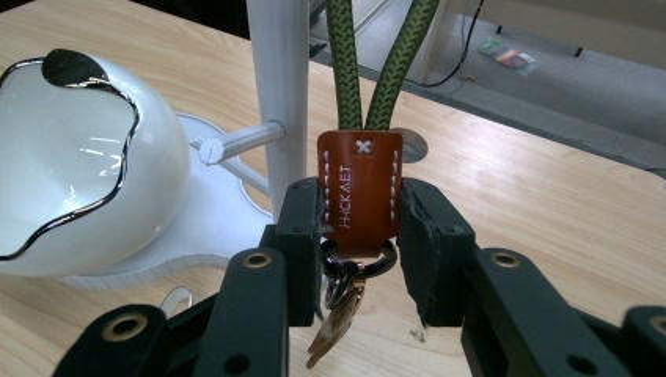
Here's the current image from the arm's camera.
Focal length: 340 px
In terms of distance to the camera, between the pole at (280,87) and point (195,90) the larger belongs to point (195,90).
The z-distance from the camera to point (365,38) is 173.4cm.
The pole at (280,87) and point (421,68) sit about 150.5cm from each other.
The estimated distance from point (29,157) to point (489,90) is 161.8cm.
